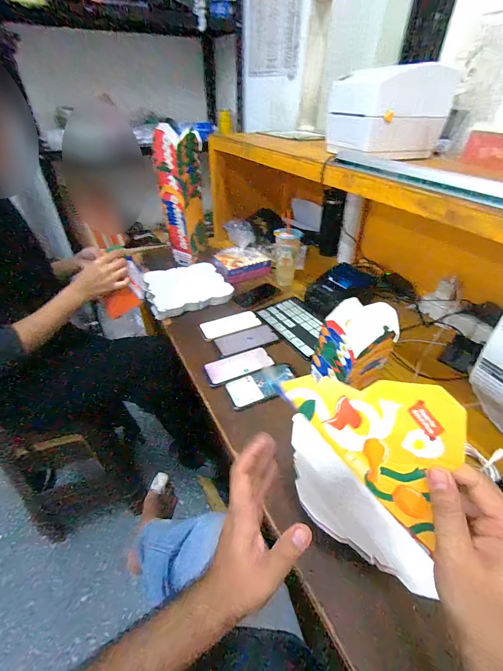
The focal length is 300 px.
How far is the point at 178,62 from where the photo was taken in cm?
155.1

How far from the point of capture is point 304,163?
0.689m

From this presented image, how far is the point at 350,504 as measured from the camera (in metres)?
0.499

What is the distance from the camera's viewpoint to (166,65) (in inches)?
60.49

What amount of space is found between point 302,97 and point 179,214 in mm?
770

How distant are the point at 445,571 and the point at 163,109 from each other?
2.093 meters

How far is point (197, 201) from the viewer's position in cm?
98.8

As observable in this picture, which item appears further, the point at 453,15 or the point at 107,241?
the point at 107,241

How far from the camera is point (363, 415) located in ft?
0.943

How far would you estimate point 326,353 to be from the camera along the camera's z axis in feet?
1.912

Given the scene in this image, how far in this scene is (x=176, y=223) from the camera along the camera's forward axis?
0.997 metres

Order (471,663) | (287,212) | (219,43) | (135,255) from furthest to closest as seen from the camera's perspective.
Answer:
(219,43), (287,212), (135,255), (471,663)

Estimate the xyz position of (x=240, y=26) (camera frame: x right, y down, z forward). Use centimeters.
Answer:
(-5.0, -138.6, 135.1)

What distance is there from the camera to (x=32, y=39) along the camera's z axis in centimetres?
116.2

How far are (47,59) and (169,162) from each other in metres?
0.923

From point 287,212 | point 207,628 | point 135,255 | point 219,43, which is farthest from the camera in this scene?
point 219,43

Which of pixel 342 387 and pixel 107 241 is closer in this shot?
pixel 342 387

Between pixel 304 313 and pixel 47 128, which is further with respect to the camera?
pixel 47 128

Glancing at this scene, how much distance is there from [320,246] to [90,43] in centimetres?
135.5

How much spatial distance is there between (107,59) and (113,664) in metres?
2.004

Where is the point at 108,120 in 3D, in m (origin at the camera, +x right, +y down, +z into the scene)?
(-0.737, -1.108, 1.554)

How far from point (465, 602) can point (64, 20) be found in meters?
1.985

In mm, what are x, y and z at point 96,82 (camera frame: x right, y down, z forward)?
(-728, -1186, 1417)
